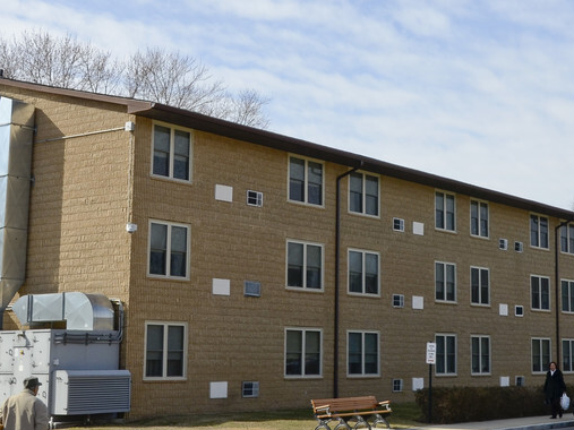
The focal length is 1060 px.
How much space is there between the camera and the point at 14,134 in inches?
1194

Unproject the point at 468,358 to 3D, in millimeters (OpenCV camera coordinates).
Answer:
(6595, 5250, 38301)

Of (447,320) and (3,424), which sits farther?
(447,320)

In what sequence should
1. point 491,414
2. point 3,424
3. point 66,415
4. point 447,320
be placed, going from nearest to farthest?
point 3,424 < point 66,415 < point 491,414 < point 447,320

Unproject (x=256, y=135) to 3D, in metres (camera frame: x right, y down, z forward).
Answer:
(-0.83, -2.25, 30.18)

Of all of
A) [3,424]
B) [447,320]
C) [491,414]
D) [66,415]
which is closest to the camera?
[3,424]

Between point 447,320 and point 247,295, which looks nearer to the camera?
point 247,295

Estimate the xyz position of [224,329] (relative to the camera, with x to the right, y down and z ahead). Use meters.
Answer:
(-1.63, 3.10, 29.26)

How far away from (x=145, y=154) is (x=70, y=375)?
6.02 m

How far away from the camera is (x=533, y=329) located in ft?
139

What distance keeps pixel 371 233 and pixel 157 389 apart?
995cm

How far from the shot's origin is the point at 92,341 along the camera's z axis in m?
26.4

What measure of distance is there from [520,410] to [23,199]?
15.5m

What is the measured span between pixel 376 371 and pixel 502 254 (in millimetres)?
9626

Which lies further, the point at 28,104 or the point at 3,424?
the point at 28,104

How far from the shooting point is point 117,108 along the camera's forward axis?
28457mm

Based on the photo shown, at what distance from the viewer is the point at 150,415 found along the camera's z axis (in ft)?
89.3

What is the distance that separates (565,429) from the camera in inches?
1073

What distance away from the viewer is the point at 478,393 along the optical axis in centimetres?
2948

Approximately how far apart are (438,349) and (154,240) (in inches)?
515

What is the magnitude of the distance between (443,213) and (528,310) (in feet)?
23.3

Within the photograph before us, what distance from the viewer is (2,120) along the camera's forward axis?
30539mm

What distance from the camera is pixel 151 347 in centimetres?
2755
